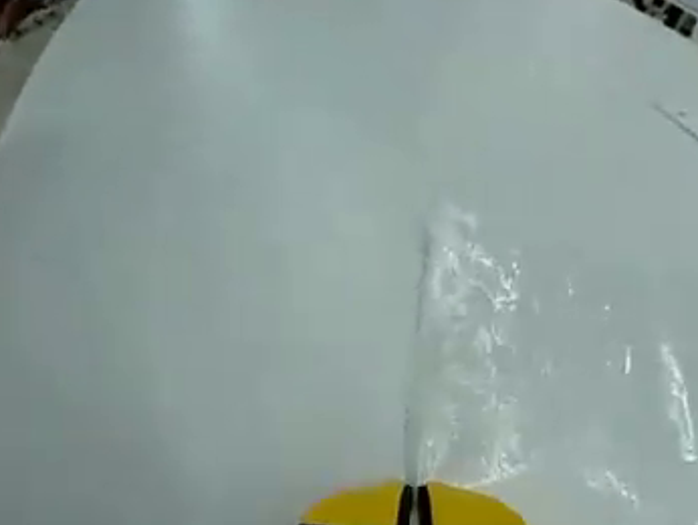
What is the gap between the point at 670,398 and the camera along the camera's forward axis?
133 millimetres

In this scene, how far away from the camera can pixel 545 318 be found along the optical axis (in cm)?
16.2

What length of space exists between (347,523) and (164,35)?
0.473m

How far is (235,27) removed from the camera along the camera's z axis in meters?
0.384

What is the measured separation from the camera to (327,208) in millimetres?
201

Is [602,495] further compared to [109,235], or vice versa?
[109,235]

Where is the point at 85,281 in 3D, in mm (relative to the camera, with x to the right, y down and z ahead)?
(-123, 7, 171)

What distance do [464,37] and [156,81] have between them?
11.63 inches

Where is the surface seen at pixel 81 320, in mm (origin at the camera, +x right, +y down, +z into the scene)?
(-117, 23, 157)

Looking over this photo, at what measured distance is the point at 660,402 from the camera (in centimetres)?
13.3

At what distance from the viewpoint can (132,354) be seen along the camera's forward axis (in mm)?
148

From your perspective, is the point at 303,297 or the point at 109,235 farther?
the point at 109,235

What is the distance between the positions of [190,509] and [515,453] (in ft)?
0.360

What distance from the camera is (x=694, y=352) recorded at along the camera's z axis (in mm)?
148

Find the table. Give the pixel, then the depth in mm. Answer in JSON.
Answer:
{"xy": [208, 225], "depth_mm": 193}

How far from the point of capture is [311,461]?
0.411ft

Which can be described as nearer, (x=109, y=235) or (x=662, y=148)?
(x=109, y=235)

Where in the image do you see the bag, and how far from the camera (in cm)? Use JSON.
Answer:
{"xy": [592, 366], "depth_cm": 14.6}

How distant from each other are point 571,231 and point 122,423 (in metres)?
0.220
